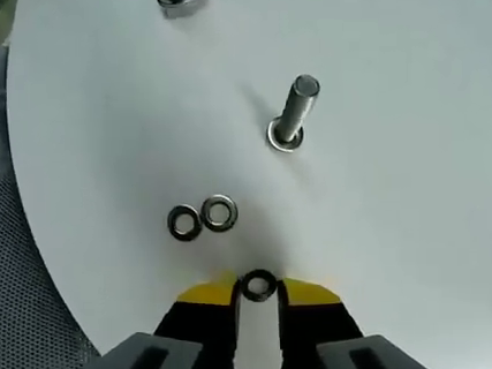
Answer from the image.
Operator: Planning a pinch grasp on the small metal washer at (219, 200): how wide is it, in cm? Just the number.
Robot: 2.0
